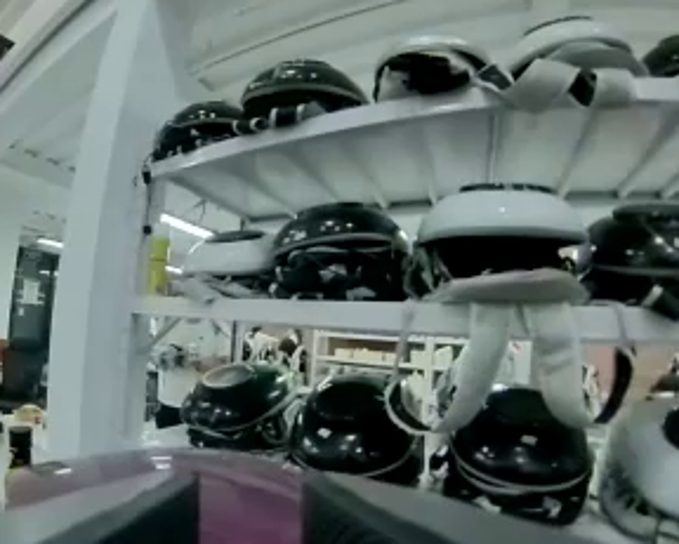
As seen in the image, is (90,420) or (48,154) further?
(48,154)

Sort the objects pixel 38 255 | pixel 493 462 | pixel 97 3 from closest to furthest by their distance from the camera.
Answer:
pixel 493 462, pixel 97 3, pixel 38 255

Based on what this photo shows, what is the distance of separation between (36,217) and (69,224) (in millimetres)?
3890

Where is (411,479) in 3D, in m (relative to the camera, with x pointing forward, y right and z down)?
(0.762, 0.183, 0.471)

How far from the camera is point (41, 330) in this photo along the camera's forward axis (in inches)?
134.60

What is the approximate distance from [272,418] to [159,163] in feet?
2.78

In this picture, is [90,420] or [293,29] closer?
[90,420]

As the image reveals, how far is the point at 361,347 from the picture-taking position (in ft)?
18.44

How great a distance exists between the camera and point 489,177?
1.04m

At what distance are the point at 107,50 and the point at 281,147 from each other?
91.6 centimetres

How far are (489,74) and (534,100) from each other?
127mm

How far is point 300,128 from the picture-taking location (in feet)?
2.61

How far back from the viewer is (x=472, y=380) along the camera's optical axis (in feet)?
1.80

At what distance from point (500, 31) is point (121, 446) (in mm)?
2415

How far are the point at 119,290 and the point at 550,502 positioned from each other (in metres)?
1.15

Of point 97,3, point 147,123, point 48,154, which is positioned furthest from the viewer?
point 48,154

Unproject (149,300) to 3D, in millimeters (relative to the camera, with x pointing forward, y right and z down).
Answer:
(878, -516, 75)

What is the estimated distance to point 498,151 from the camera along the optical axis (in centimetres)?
89.5

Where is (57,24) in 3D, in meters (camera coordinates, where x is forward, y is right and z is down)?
(1.318, -1.412, -1.390)

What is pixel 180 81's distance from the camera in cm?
116.0

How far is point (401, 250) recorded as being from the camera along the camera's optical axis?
2.867 ft

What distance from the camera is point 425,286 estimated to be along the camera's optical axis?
75.4 centimetres

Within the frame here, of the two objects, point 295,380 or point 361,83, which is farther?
point 361,83
